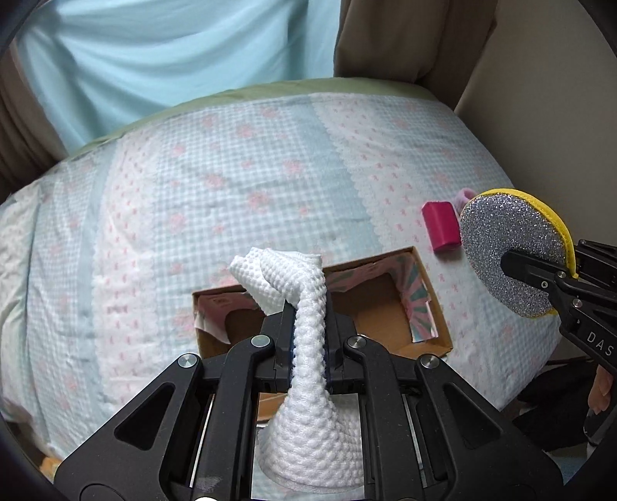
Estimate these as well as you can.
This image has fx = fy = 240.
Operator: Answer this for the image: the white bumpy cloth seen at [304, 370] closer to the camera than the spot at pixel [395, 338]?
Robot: yes
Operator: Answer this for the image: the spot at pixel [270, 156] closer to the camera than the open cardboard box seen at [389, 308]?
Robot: no
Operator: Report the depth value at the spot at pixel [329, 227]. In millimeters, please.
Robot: 435 mm
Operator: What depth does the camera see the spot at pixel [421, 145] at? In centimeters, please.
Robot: 55.3 cm
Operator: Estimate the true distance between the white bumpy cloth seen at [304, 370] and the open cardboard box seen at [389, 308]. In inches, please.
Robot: 13.4 in
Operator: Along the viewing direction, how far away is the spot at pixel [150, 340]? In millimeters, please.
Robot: 315 mm
